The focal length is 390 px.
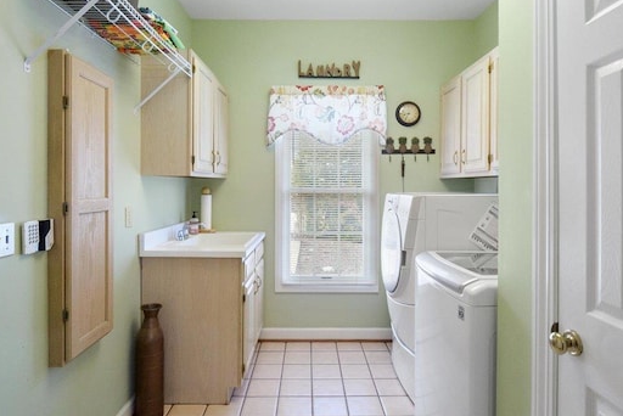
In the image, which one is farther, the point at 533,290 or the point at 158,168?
the point at 158,168

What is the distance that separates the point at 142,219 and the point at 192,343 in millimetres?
796

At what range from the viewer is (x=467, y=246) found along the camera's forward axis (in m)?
2.39

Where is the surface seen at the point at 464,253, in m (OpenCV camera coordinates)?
(0.80, 0.24, 2.07)

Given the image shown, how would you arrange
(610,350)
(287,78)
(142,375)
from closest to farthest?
(610,350)
(142,375)
(287,78)

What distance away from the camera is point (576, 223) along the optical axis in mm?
936

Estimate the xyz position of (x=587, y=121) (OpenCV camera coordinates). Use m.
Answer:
(0.64, -0.20, 0.89)

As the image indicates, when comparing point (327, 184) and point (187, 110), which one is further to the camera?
point (327, 184)

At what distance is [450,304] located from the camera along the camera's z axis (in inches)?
60.8

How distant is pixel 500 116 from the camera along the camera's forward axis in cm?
132

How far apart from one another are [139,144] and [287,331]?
197 centimetres

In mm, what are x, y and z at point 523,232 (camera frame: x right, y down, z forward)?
(641, 74, 1182)

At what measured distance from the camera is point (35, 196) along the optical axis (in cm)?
148

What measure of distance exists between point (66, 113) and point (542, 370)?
1838mm

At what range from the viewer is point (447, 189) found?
3349 millimetres

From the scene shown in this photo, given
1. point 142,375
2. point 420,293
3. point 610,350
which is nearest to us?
point 610,350

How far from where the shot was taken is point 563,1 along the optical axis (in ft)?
3.14

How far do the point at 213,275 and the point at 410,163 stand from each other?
1.90 meters

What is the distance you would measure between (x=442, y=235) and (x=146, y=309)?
1.76 metres

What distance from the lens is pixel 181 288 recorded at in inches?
93.4

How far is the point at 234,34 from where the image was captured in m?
3.31

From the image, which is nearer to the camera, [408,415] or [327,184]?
[408,415]

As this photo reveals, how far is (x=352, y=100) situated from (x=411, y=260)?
4.91 feet
